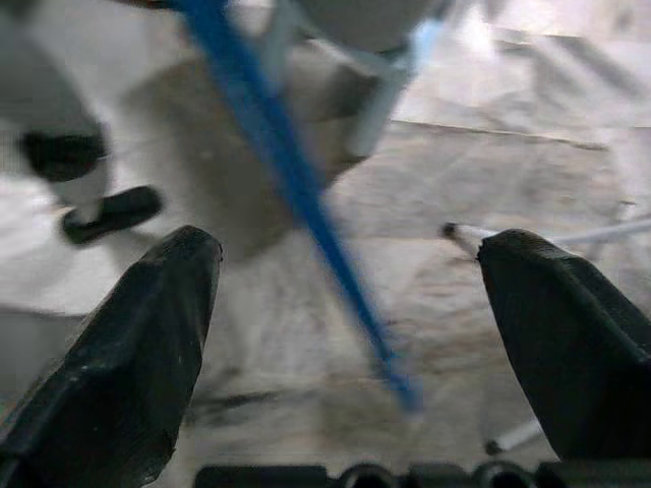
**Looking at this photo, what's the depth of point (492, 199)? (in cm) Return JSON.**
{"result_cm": 101}

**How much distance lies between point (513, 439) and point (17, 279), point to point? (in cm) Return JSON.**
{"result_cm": 100}

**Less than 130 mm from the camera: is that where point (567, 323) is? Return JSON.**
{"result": true}

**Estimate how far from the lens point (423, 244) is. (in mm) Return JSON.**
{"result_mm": 941}

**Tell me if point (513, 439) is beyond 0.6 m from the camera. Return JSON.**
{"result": true}

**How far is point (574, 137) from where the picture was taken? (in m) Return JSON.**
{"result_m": 1.13}

